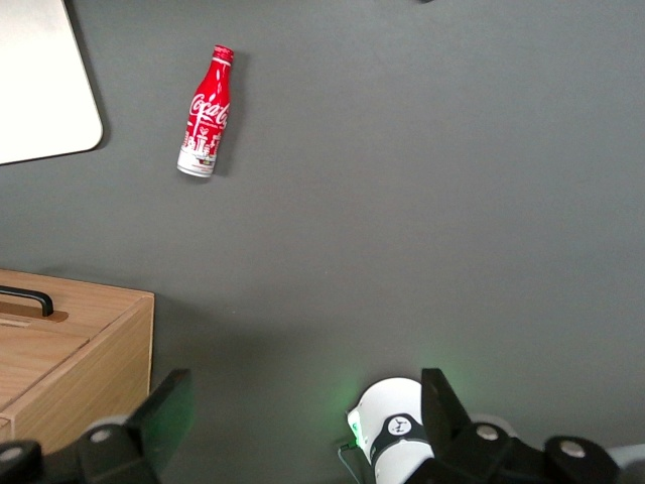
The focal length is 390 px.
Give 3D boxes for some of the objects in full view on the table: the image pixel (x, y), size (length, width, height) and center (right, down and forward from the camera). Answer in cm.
1. red coca-cola bottle: [207, 120], [18.7, 5.2, 4.9], [-16.8, -19.3, 58.7] cm

